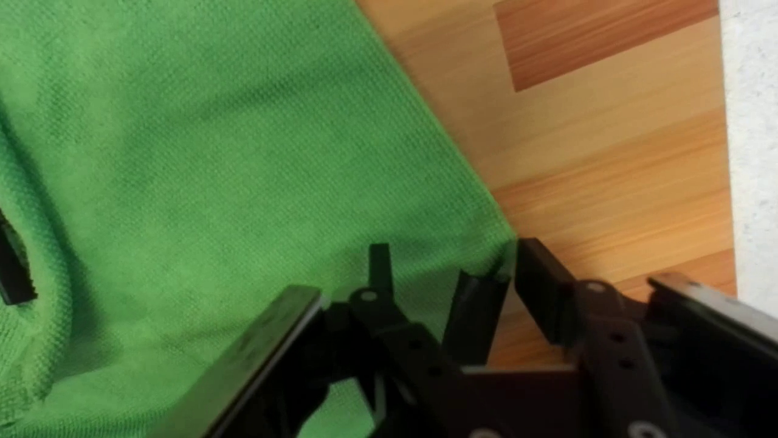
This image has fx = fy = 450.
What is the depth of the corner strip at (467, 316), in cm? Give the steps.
Actual size ≈ 2.0 cm
Opposite edges: (449, 311), (497, 325)
Size in the image = √((497 - 449)² + (325 - 311)²) = 50 px
Depth = focal length × actual size / size in the image = 450 × 2.0 / 50 = 18.0 cm
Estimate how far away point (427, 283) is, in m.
0.18
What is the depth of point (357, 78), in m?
0.15
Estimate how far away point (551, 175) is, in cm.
16.7
